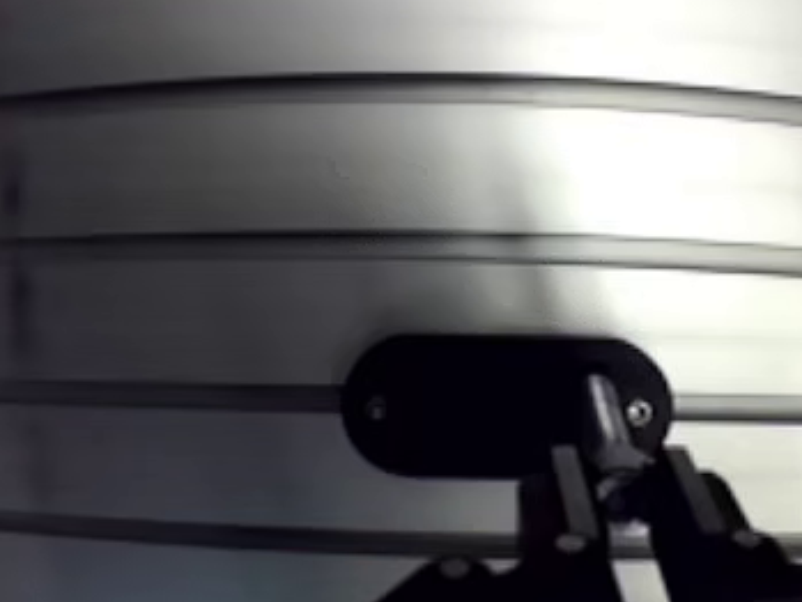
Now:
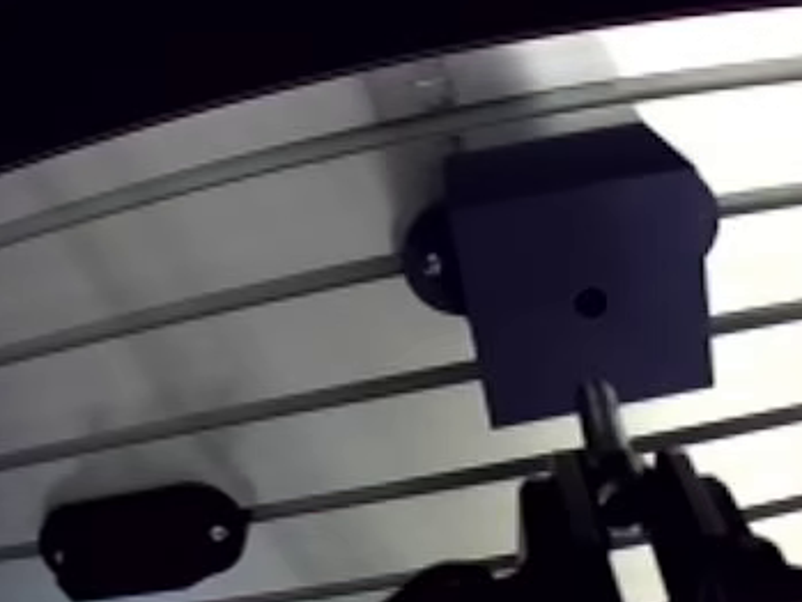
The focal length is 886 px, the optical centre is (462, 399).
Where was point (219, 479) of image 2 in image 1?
[651, 342]
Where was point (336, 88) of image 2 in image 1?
out of view
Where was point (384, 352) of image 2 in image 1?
out of view
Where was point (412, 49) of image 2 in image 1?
out of view
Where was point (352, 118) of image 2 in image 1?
out of view
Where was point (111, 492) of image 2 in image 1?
[486, 331]
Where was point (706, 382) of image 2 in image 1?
out of view
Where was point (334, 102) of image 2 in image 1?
out of view
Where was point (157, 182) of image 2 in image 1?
out of view
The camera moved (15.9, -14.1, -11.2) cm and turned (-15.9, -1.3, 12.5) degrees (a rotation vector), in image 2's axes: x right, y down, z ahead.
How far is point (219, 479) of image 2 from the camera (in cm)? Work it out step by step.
In image 1: (651, 342)
Lens distortion: too large to triangulate
Depth ≈ 37.3 cm
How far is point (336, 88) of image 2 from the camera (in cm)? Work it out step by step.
In image 1: out of view, so can't triangulate
Depth ≈ 29.5 cm
